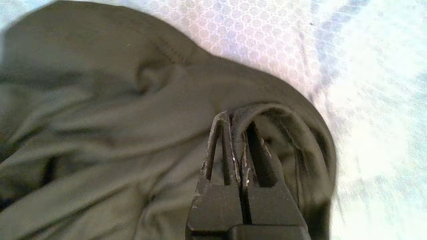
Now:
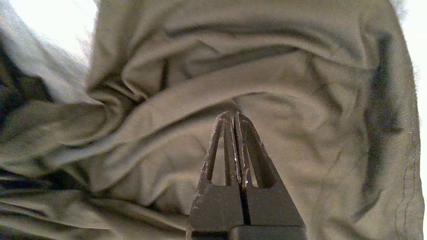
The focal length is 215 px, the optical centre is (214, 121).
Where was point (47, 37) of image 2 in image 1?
out of view
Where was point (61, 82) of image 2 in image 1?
out of view
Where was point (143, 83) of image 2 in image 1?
[17, 181]
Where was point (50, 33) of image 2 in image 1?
out of view
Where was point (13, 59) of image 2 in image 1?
out of view
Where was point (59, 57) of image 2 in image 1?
out of view
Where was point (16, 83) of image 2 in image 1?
out of view
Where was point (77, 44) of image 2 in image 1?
out of view
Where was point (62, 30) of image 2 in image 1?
out of view
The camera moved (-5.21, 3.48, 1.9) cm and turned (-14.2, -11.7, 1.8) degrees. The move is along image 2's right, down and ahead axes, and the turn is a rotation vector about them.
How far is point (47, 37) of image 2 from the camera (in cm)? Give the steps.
Match in image 1: out of view, so can't triangulate
Depth by eye ≈ 19.1 cm
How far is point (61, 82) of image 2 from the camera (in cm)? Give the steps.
Match in image 1: out of view, so can't triangulate
Depth by eye ≈ 20.3 cm
